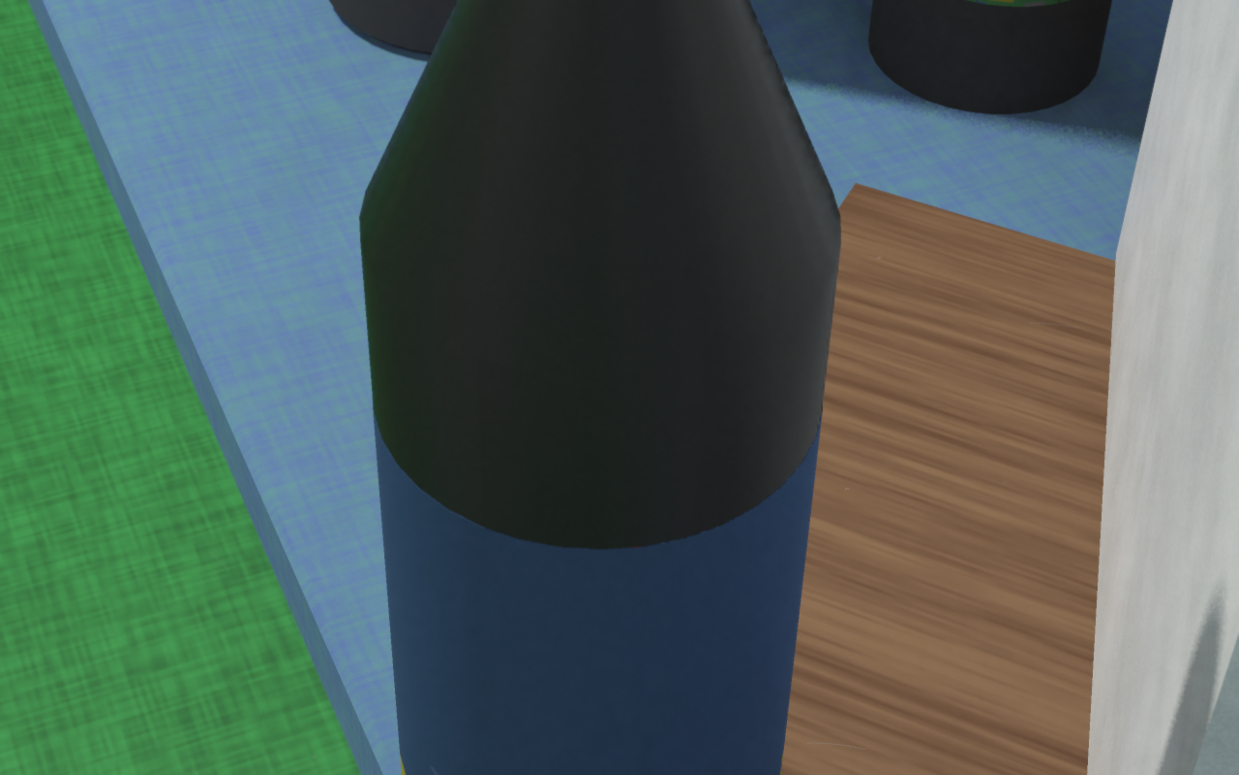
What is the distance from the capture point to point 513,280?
311mm

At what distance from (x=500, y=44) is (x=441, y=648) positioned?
0.377 ft

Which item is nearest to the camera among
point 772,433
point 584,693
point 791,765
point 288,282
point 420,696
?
point 772,433

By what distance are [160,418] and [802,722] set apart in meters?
1.169

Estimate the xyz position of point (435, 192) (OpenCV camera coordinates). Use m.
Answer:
(-0.027, -0.028, 0.316)

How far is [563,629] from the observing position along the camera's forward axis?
1.153 ft

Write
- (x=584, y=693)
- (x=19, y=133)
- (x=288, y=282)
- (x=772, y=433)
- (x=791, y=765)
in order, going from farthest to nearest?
(x=19, y=133)
(x=288, y=282)
(x=791, y=765)
(x=584, y=693)
(x=772, y=433)

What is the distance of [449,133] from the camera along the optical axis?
313mm

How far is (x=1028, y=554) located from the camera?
545 millimetres

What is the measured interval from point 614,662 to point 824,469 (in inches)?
8.54

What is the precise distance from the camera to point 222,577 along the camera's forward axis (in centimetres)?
149.2

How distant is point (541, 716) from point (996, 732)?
170 mm

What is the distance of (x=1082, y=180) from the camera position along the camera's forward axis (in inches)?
26.08

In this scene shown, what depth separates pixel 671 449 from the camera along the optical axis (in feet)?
1.070

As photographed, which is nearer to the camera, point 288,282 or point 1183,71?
point 1183,71

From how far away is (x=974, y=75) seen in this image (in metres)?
0.678

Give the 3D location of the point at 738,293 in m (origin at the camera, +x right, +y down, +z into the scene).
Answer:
(0.017, -0.014, 0.316)

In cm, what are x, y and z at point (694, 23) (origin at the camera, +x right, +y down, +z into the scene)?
(1.0, -5.1, 30.1)

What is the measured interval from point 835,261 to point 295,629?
1167mm

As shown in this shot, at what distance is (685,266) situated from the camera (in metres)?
0.311

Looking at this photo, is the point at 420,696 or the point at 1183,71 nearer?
the point at 420,696

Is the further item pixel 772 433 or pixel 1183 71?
pixel 1183 71

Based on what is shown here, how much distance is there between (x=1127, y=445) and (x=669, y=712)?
191 mm
